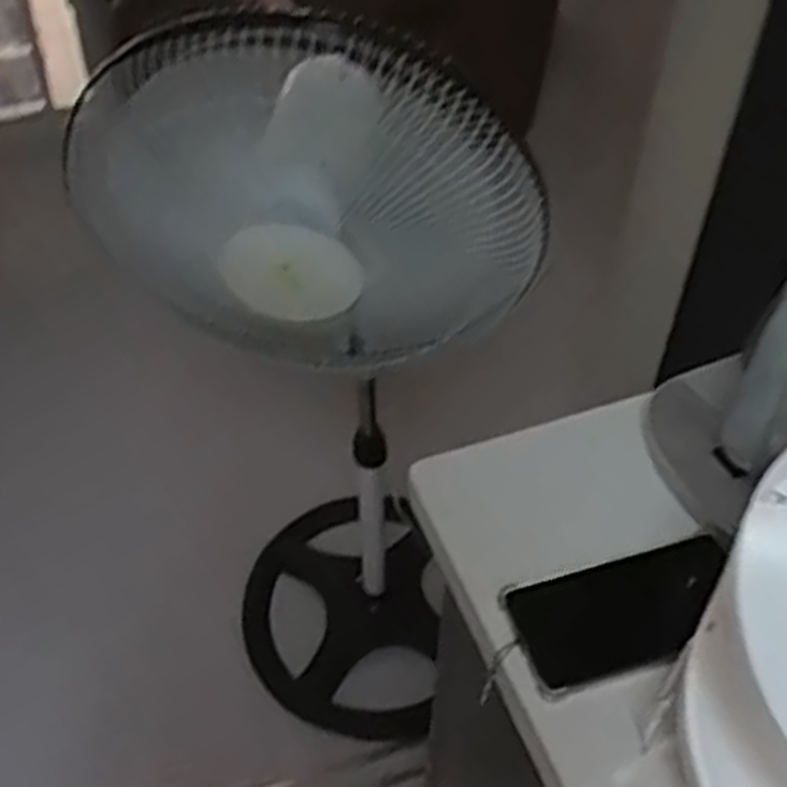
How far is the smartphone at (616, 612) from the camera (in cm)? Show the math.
Edges: (509, 617), (726, 553)
True size across the view ≈ 15.0 cm
Size in pixels = √((726 - 509)² + (617 - 553)²) = 226 px
Focal length ≈ 940 px
Depth = focal length × true size / size in pixels = 940 × 15.0 / 226 = 62.4 cm
